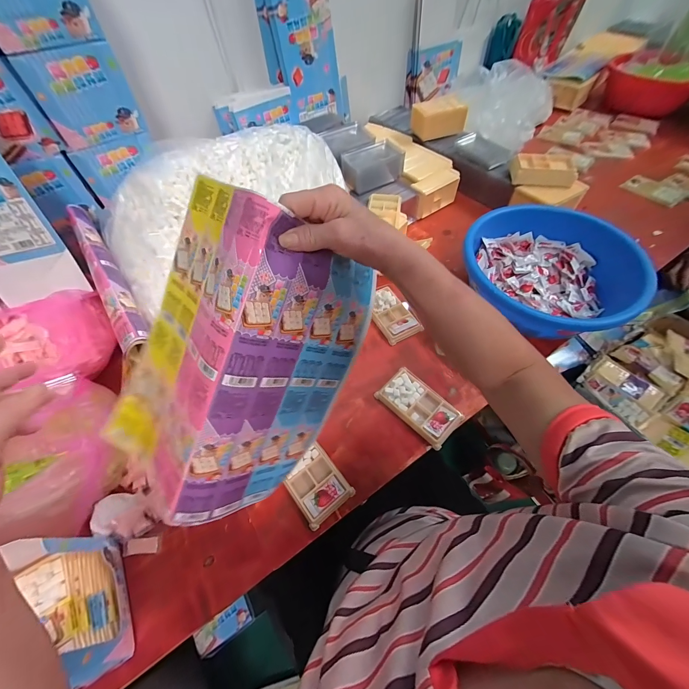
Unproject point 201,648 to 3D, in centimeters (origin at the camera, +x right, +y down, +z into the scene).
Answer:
(-35.9, 76.3, 75.5)

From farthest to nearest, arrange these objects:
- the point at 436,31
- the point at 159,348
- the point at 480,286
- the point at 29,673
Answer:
the point at 436,31, the point at 480,286, the point at 159,348, the point at 29,673

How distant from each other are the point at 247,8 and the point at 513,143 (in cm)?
79.5

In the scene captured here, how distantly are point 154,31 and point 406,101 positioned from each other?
0.754m

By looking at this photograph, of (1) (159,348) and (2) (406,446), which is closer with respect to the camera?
(1) (159,348)

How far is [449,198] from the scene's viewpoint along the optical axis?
82.7 centimetres

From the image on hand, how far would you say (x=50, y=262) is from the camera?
0.560 meters

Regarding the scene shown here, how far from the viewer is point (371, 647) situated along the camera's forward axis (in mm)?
242

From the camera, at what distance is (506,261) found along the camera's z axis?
0.664 m

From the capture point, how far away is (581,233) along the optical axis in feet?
2.039

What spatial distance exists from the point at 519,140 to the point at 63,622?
1.410 m

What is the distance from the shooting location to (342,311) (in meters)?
0.344

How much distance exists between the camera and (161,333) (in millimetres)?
365

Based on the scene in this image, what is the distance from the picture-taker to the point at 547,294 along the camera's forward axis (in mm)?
631

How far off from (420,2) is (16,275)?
3.989 feet

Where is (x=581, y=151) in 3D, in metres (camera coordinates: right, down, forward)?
(0.770, -0.627, 0.975)

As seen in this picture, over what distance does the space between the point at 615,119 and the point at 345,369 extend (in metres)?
1.471

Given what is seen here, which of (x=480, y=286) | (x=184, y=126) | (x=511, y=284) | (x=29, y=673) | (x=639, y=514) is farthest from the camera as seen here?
(x=184, y=126)

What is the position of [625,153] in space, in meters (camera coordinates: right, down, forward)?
(0.884, -0.601, 0.948)

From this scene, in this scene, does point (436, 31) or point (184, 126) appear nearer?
point (184, 126)

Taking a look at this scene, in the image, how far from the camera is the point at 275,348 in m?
0.306

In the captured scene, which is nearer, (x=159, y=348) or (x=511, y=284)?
(x=159, y=348)

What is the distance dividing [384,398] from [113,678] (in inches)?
19.50
